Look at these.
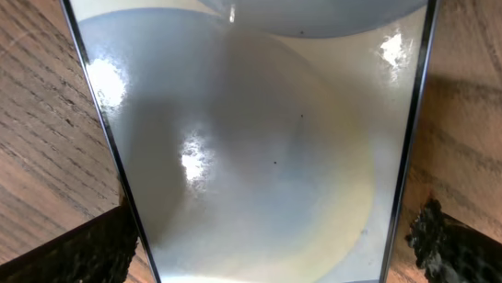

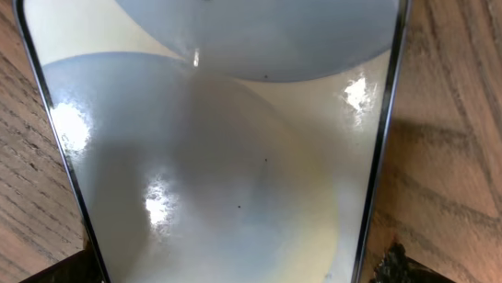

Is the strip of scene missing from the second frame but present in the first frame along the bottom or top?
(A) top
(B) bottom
(B) bottom
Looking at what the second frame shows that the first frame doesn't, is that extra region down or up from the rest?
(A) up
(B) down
(A) up
